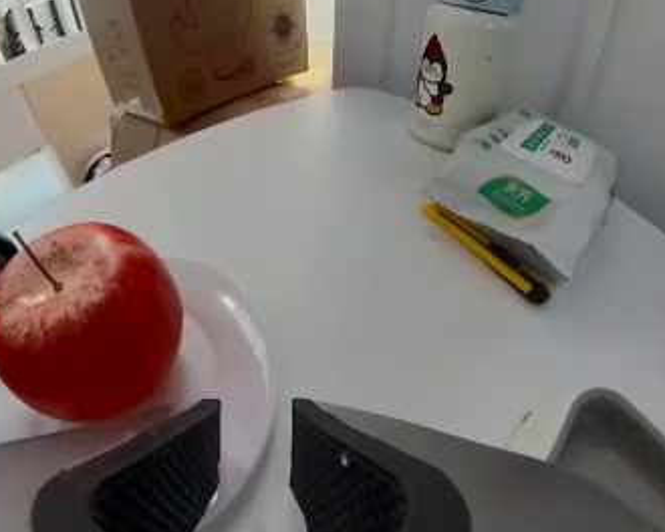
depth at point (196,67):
38.2 cm
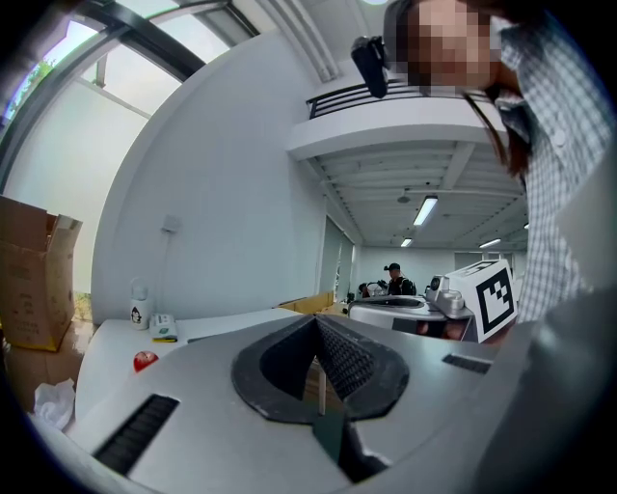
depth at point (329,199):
252.3 cm
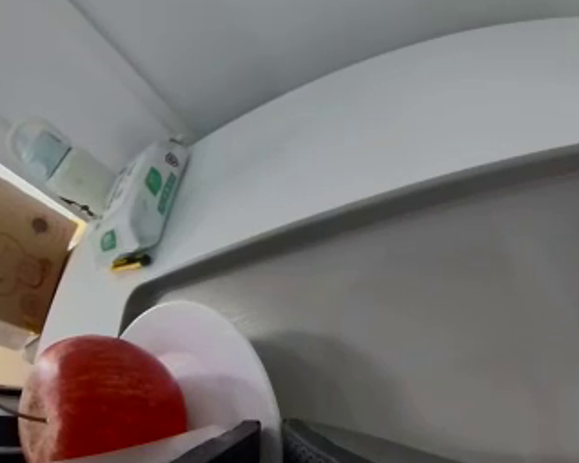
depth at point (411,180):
19.0 cm
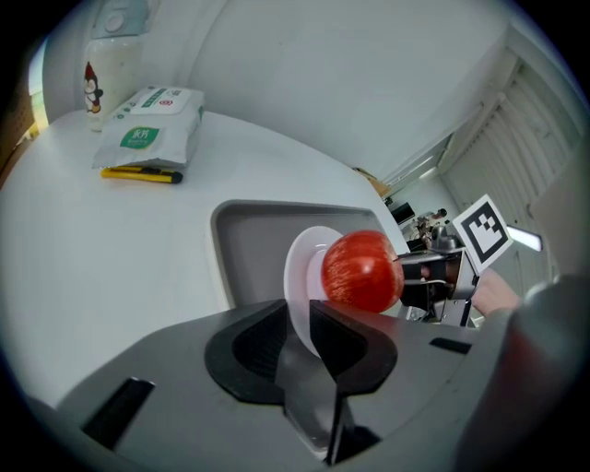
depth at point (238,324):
6.3 cm
